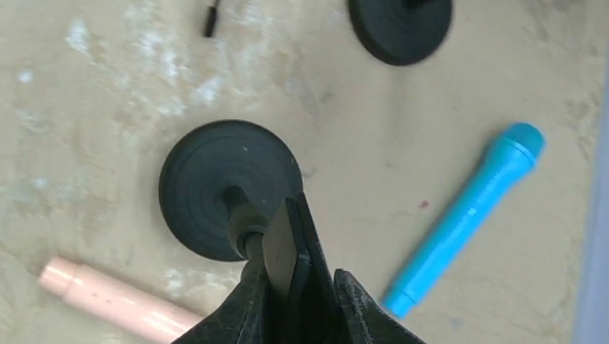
More than 0.2 m between the camera and the point at column 149, row 100?
Answer:
yep
How far would I have to move to get from the point at column 107, row 174 to the point at column 137, row 21 in a straight line (m)? Roughly is fine.
Answer:
0.12 m
Please tell me the depth of the point at column 338, row 280 as seen from the camera. Give it in m. Roughly is fine.
Answer:
0.13 m
Estimate the distance between the camera and the point at column 550, row 21. Give it in m. Roughly is fine.
Answer:
0.57 m
Where along the depth axis is the point at column 339, row 101, counting from the camera (m)? Roughly is fine.
Answer:
0.47 m
